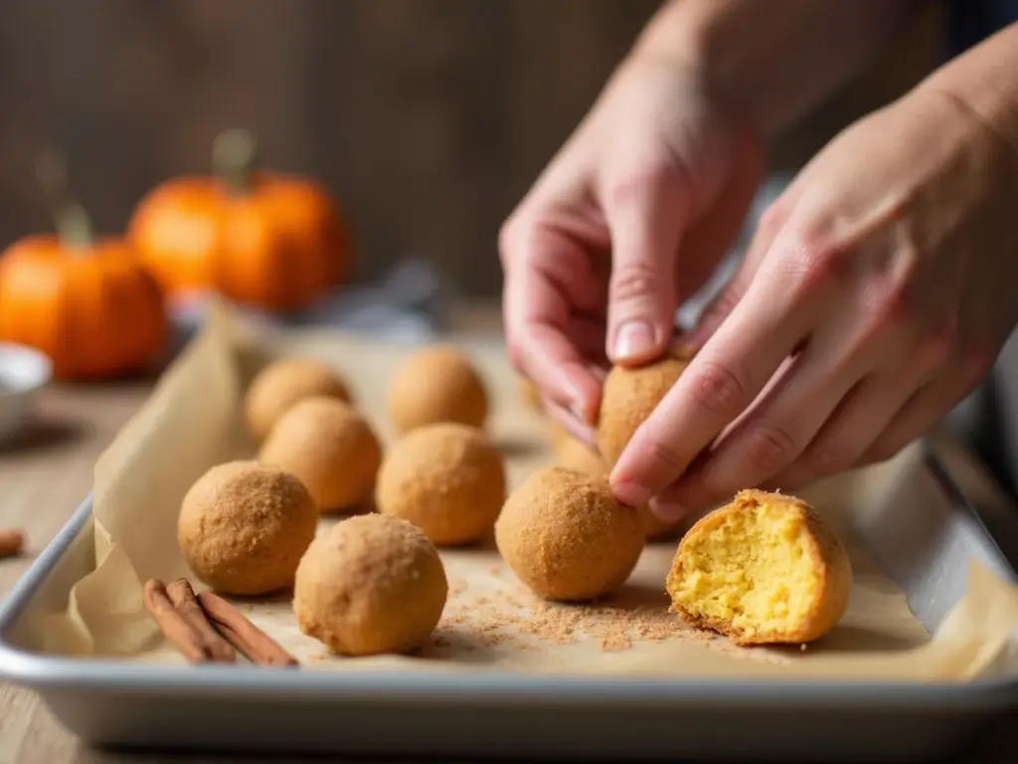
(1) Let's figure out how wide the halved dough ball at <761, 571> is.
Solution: 1.8 inches
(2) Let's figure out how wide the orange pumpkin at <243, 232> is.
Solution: 4.0 inches
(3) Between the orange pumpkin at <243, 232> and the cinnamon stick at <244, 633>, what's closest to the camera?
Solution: the cinnamon stick
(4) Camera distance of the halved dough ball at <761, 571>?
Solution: 19.0 inches
